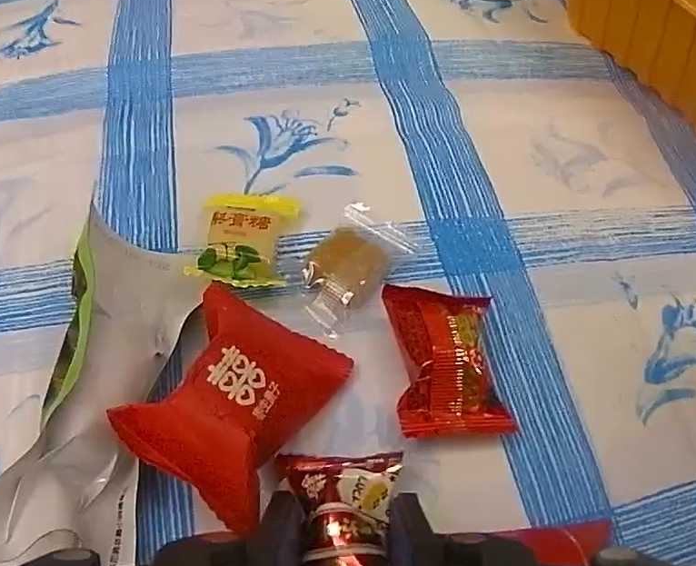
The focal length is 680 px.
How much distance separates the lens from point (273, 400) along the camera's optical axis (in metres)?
0.168

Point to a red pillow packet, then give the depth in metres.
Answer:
(231,405), 0.160 metres

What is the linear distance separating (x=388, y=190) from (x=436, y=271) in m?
0.039

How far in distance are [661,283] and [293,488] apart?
0.157 meters

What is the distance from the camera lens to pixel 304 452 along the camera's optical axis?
182mm

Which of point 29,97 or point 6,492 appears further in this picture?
point 29,97

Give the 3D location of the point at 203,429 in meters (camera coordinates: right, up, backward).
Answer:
(-0.034, -0.034, -0.154)

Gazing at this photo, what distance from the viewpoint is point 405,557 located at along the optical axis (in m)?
0.108

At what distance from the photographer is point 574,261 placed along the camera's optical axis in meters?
0.232

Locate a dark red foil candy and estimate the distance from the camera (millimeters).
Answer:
[337,541], 136 millimeters

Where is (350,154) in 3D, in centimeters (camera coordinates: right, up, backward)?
(0.1, 4.9, -25.6)

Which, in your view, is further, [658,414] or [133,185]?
[133,185]

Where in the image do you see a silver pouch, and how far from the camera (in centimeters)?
[94,396], 16.1 centimeters

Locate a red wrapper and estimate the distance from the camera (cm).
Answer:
(558, 541), 14.8 cm

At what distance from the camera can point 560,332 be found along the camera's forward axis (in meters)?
0.213

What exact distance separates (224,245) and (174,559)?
13.1 cm

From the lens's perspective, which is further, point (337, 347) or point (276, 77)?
point (276, 77)

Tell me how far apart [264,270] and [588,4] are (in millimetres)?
213

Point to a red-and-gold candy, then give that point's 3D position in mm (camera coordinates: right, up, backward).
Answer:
(446, 364), at (27, -22, -186)

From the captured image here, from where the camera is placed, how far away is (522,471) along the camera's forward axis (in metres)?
0.183

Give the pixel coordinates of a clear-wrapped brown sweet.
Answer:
(349,266)

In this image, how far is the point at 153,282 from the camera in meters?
0.195

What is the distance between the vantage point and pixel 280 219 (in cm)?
22.6
